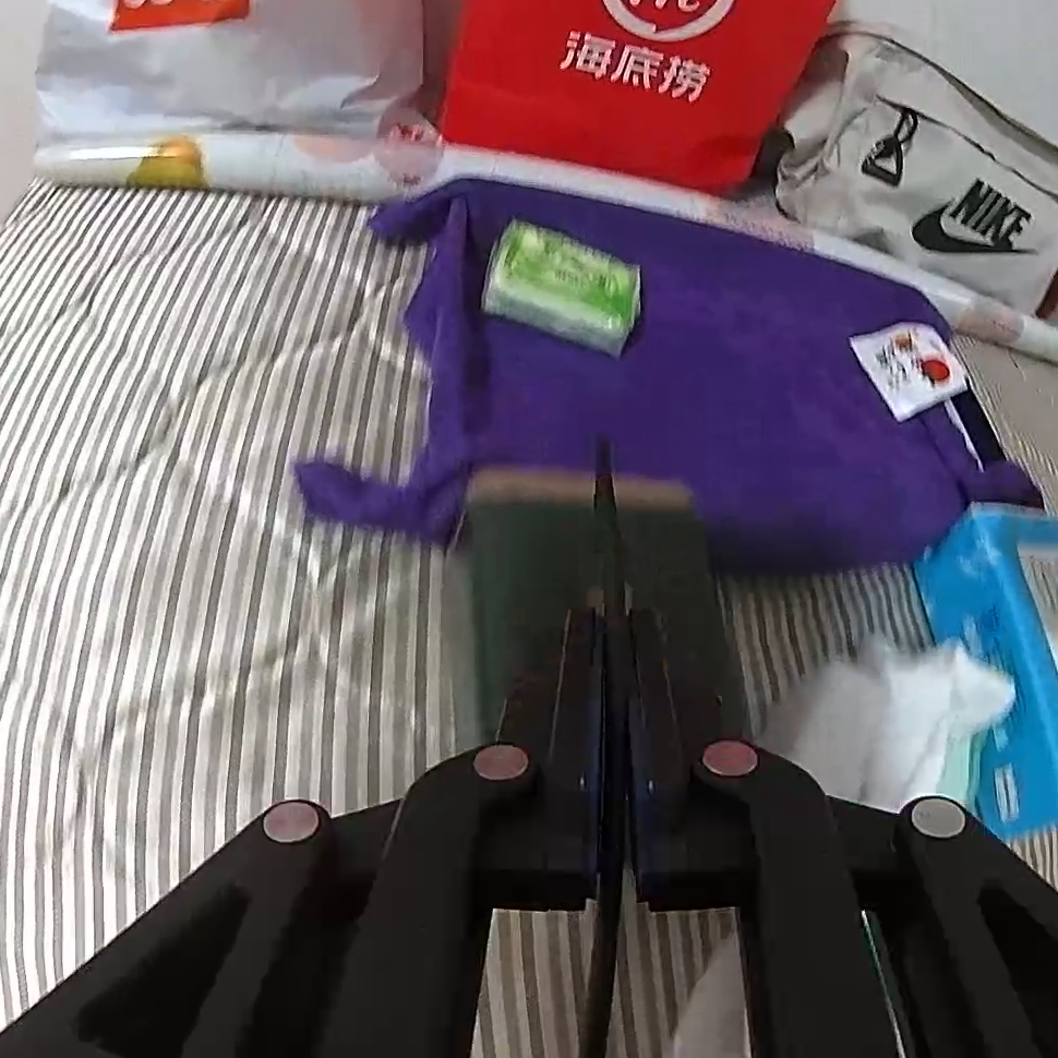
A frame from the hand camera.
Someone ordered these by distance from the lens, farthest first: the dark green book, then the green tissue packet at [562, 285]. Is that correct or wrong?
wrong

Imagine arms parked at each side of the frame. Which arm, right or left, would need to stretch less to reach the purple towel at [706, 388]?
right

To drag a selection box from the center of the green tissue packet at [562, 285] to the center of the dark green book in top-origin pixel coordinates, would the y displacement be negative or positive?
positive

